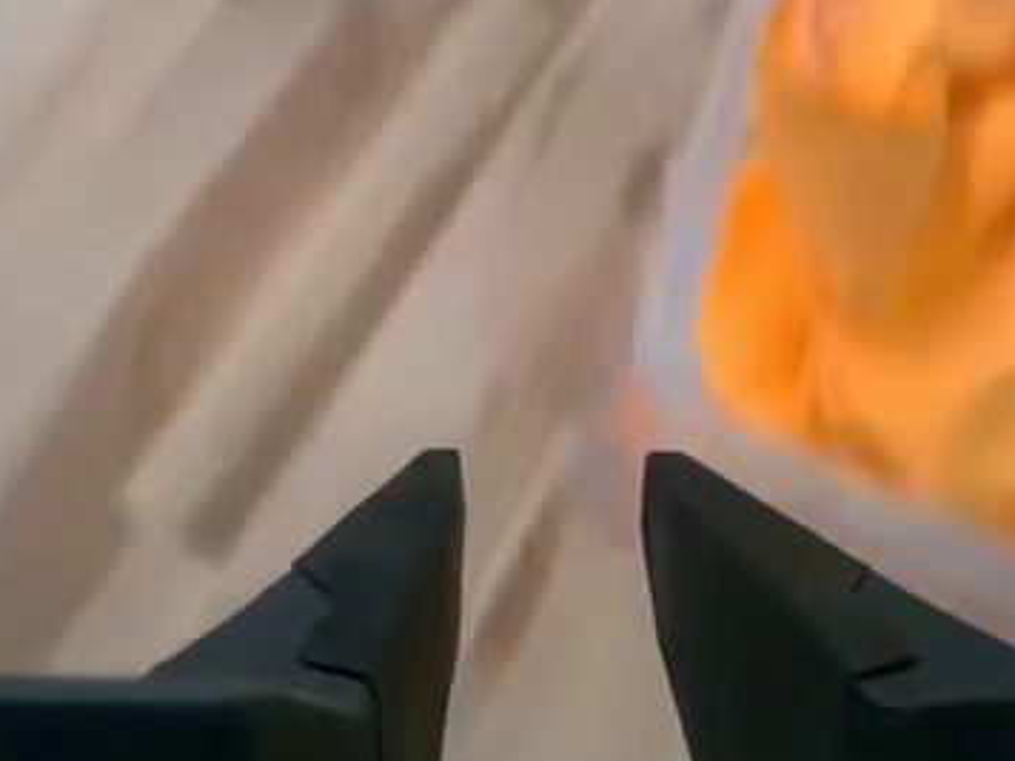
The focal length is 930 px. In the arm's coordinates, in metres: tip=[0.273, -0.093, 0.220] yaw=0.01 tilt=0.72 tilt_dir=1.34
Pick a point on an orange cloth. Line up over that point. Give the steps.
Orange cloth: at (976, 326)
Spot straight below the gripper: (376, 612)
Error right in the picture ≈ 0.143 m
Error up in the picture ≈ 0.067 m
Picture right, in the arm's axes = (cos(yaw), sin(yaw)) = (cos(0.01), sin(0.01)) = (1.000, 0.010)
Picture up, in the arm's axes = (-sin(yaw), cos(yaw)) = (-0.010, 1.000)
Move = error right · picture right + error up · picture up = 0.143 · (1.000, 0.010) + 0.067 · (-0.010, 1.000) = (0.142, 0.068) m
New position = tip + move = (0.273, -0.093) + (0.142, 0.068) = (0.415, -0.025) m
Length of the move = √(0.142² + 0.068²) = 0.157 m
Lined up before the move (within 0.02 m)? 0.157 ≥ 0.02, so no
